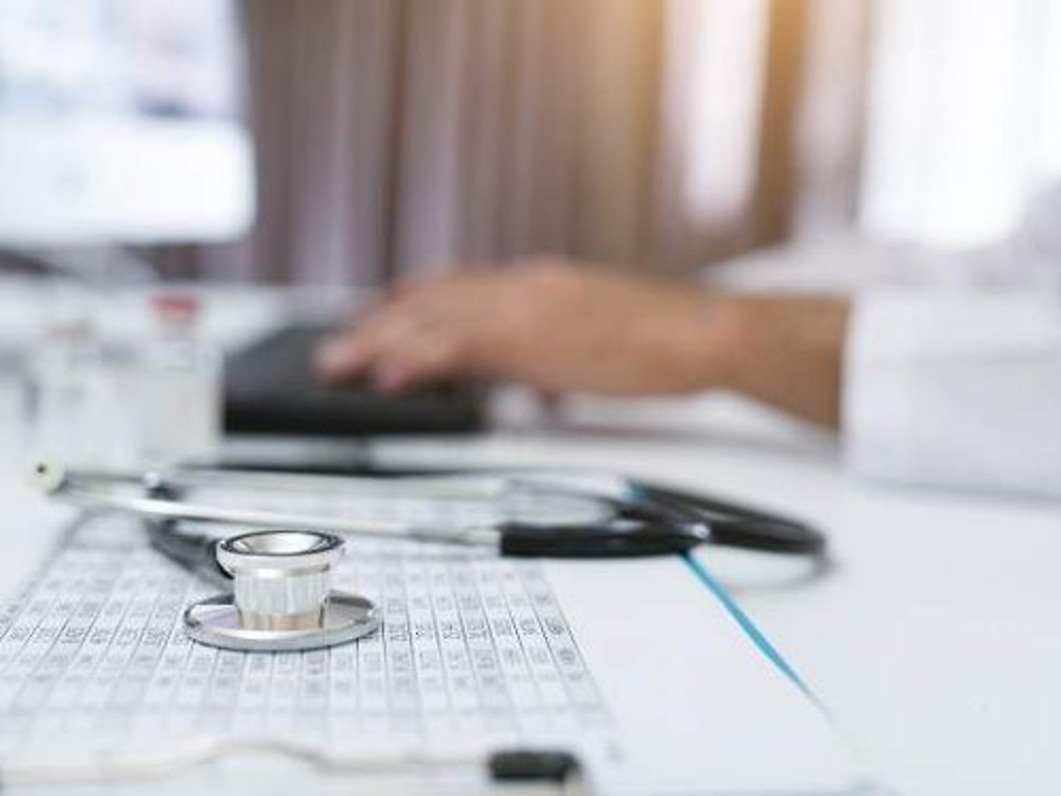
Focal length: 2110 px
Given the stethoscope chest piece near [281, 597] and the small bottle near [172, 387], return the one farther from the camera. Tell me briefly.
I'd go with the small bottle.
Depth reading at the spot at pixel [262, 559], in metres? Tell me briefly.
0.485 m.
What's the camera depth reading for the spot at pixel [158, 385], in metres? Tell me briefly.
0.768 m, roughly.
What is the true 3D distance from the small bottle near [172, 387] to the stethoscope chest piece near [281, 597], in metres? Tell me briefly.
It comes to 0.297 m.
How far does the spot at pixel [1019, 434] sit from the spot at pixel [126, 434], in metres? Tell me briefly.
Best guess: 0.322 m.
